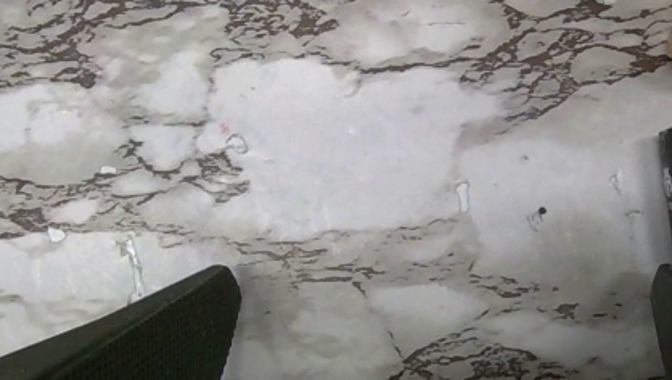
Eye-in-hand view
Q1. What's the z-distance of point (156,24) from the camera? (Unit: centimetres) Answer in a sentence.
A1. It's 17.0 centimetres away.

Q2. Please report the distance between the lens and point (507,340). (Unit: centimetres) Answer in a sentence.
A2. It's about 15.2 centimetres away.

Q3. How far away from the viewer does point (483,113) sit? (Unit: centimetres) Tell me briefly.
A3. Around 15.8 centimetres.

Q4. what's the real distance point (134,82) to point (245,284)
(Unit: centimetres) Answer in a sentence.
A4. I get 5.2 centimetres.

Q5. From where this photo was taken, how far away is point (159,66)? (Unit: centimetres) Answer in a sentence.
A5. The depth is 16.9 centimetres.

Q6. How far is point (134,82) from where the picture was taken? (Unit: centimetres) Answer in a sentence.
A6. The depth is 16.9 centimetres.

